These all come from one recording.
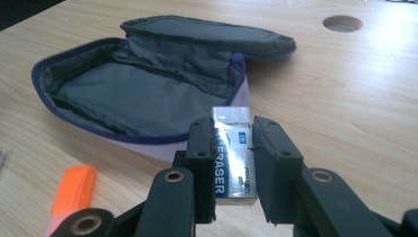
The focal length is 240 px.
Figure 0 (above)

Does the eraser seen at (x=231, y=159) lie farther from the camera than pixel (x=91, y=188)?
nope

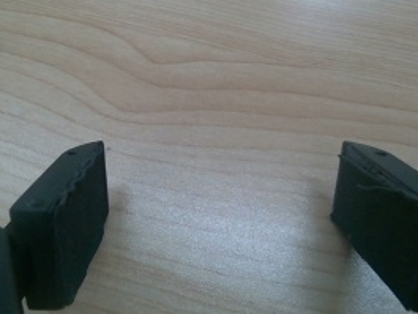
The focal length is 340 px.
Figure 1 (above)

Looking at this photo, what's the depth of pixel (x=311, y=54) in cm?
13.9

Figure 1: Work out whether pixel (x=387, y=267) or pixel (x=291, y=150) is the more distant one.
pixel (x=291, y=150)

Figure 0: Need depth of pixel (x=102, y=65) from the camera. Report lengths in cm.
31.0

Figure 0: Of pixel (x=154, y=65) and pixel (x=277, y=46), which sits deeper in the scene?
pixel (x=154, y=65)

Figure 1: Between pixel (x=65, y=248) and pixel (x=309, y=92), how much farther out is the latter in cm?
6.4

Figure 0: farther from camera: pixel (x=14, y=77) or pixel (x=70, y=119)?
pixel (x=14, y=77)

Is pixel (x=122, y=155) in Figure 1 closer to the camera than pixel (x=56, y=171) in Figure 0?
yep

